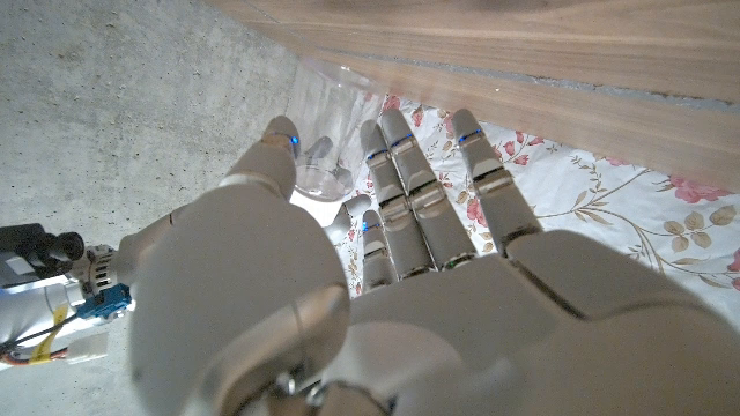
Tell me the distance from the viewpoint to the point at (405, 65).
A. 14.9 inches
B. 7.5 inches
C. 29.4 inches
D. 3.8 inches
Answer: A
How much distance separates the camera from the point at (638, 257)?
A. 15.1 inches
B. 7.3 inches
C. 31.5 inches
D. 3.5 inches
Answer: A
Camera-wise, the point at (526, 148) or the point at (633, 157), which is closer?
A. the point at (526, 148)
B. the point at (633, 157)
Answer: B
